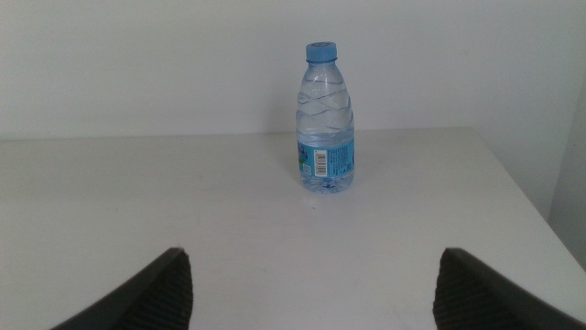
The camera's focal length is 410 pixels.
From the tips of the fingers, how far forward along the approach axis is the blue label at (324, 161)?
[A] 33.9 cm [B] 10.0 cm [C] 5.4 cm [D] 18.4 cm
A
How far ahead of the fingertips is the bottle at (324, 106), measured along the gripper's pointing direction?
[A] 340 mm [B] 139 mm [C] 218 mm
A
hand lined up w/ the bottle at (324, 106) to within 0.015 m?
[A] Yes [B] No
B
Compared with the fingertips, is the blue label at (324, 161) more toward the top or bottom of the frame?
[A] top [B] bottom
A
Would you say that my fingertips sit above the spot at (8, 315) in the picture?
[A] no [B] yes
B
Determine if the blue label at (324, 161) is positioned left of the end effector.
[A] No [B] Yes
A
